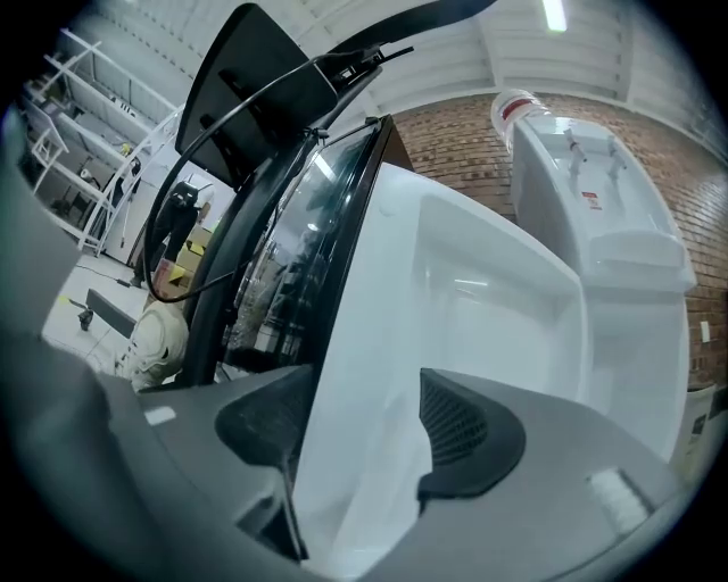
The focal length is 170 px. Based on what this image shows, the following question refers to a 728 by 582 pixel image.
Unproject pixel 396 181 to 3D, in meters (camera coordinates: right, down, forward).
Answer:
(0.021, -0.070, 0.102)

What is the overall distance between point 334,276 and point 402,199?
0.719 feet

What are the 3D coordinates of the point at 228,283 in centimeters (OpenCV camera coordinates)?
(-18.5, -0.4, 19.8)

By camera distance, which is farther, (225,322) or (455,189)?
(455,189)

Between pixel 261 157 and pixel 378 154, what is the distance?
1.018 feet

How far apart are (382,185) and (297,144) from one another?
299 millimetres

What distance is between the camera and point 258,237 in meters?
0.237

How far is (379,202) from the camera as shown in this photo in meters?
0.101

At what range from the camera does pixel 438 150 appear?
32.99 inches

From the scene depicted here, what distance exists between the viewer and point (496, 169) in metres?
0.615

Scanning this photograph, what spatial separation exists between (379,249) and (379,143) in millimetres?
526

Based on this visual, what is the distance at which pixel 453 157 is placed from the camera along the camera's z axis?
2.517 feet

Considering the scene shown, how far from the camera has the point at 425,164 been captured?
0.845 metres

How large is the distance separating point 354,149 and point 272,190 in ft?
1.192

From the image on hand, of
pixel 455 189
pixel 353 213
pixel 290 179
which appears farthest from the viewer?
pixel 455 189

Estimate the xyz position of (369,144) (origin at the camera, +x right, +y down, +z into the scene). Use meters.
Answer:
(0.015, -0.420, 0.424)

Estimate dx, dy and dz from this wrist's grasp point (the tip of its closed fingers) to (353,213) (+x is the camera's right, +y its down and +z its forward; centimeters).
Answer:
(-1.6, -20.7, 23.7)

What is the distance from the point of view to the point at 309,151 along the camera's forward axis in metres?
0.279

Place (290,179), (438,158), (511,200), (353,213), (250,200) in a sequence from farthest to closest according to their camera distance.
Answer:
1. (438,158)
2. (511,200)
3. (353,213)
4. (290,179)
5. (250,200)

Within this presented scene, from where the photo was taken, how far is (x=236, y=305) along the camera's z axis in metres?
0.213

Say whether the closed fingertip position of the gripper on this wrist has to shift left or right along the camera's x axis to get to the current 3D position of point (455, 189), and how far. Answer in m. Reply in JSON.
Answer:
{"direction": "right", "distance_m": 0.442}

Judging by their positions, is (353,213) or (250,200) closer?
(250,200)

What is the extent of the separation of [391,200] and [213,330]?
26.6cm

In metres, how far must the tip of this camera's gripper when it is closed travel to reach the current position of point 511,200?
0.867

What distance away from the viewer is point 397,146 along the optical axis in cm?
53.2
